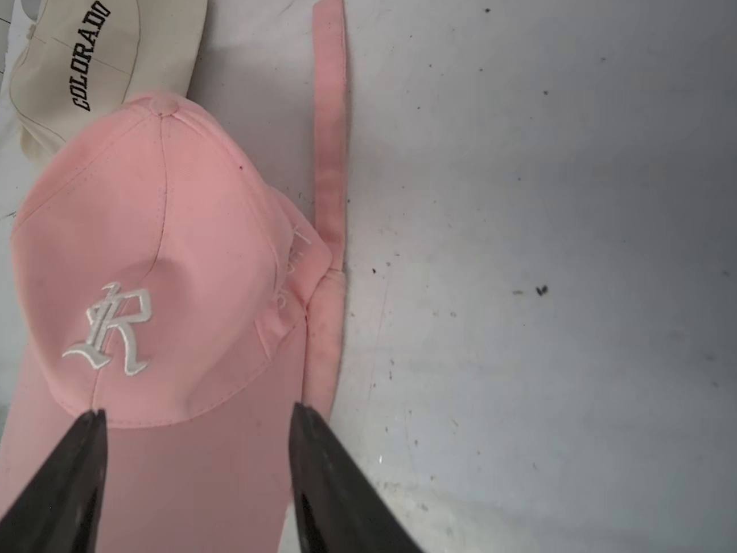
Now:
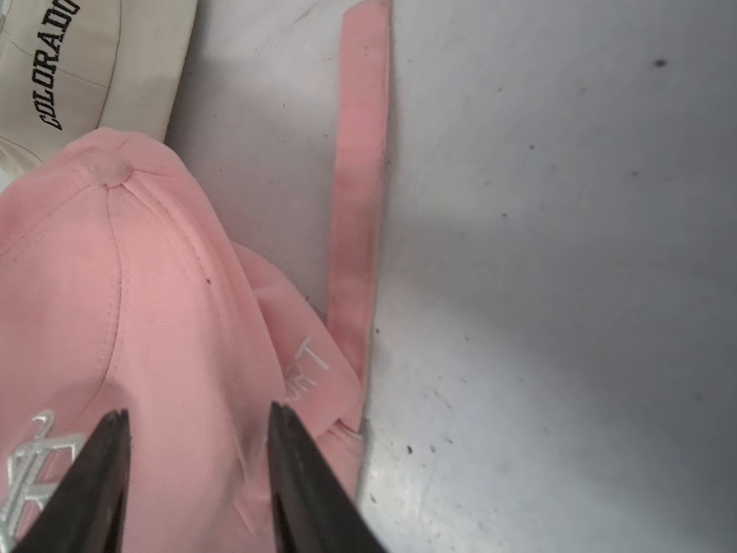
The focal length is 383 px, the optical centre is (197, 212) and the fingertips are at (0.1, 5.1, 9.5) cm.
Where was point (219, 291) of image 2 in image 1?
[250, 173]
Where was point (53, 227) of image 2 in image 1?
[115, 153]
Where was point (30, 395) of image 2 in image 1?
[99, 272]
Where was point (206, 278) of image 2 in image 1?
[238, 166]
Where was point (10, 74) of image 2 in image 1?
[52, 63]
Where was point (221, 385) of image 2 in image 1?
[255, 234]
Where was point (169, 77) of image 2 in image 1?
[188, 58]
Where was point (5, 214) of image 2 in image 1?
[78, 146]
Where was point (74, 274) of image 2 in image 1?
[130, 190]
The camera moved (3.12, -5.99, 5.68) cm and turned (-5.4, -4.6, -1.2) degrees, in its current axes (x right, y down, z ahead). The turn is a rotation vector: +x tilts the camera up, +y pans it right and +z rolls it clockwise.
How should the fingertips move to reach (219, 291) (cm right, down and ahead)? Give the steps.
Match in image 1: (250, 173)
Lens distortion: small
Corrected for the turn = (250, 173) rotated by (5.4, 4.6, 1.2) degrees = (284, 137)
Disparity in y = 137 − 291 = -154 px
Pixels from centre = 137 − 212 = -75 px
Depth = (focal length × move down − pixels from centre × move ahead) / disparity = (383 × (-5.99) − (-75) × 5.68) / (-154) = (-2294.17 − (-426)) / (-154) = -1868.17 / (-154) = 12.1 cm
Right of the camera ≈ 0.7 cm
Down from the camera ≈ 2.3 cm
Offset = (right, down, depth) − fingertips = (0.7, 2.3, 12.1) − (0.1, 5.1, 9.5) = (0.6, -2.8, 2.6) cm
Between the fingers? no
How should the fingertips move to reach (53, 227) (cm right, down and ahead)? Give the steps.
Match in image 1: (115, 153)
Lens distortion: small
Corrected for the turn = (115, 153) rotated by (5.4, 4.6, 1.2) degrees = (147, 115)
Disparity in y = 115 − 227 = -112 px
Pixels from centre = 115 − 212 = -97 px
Depth = (focal length × move down − pixels from centre × move ahead) / disparity = (383 × (-5.99) − (-97) × 5.68) / (-112) = (-2294.17 − (-550.96)) / (-112) = -1743.21 / (-112) = 15.6 cm
Right of the camera = (x − centre x) × depth / focal length = (53 − 197) × 15.6 / 383 = -5.9 cm
Down from the camera = (y − centre y) × depth / focal length = (227 − 212) × 15.6 / 383 = 0.6 cm
Offset = (right, down, depth) − fingertips = (-5.9, 0.6, 15.6) − (0.1, 5.1, 9.5) = (-6.0, -4.5, 6.1) cm
Between the fingers? no
